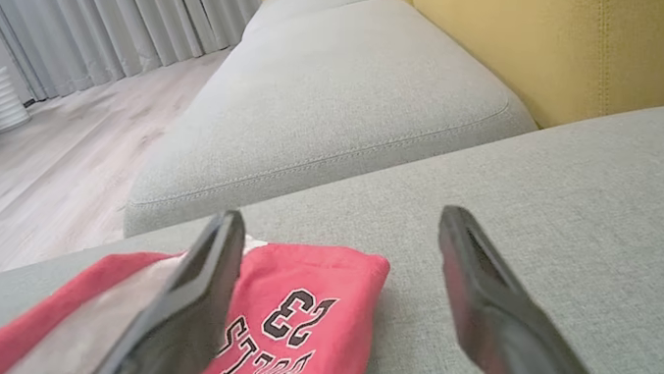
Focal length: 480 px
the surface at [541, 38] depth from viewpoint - 62.4 cm
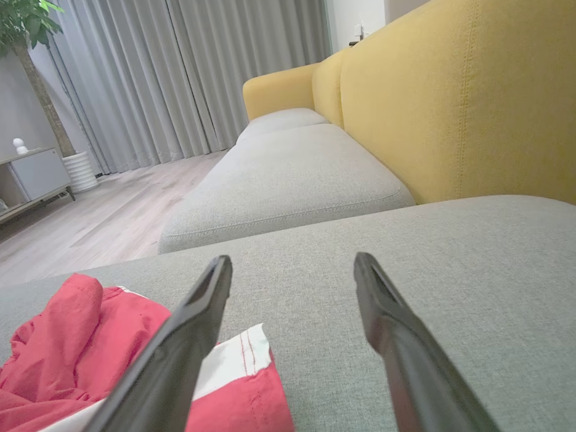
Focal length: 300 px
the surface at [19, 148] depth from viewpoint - 252.4 cm
